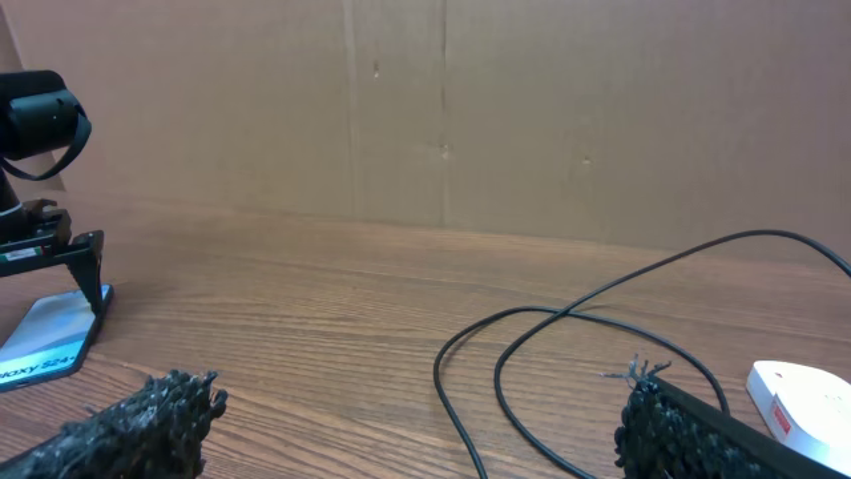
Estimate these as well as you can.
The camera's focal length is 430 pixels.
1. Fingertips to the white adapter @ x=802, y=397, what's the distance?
approximately 34.6 centimeters
